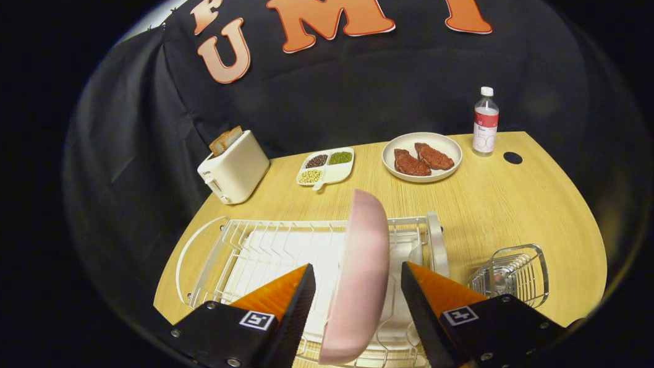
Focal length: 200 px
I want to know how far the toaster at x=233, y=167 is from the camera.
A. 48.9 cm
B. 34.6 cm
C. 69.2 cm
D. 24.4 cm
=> A
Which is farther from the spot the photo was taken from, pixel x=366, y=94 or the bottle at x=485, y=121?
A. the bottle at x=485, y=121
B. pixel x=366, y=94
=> B
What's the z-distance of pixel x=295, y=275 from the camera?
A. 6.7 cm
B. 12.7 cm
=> B
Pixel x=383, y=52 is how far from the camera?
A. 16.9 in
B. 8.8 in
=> A
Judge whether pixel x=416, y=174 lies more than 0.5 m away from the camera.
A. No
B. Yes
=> A
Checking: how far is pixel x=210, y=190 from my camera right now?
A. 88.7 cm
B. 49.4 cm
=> A
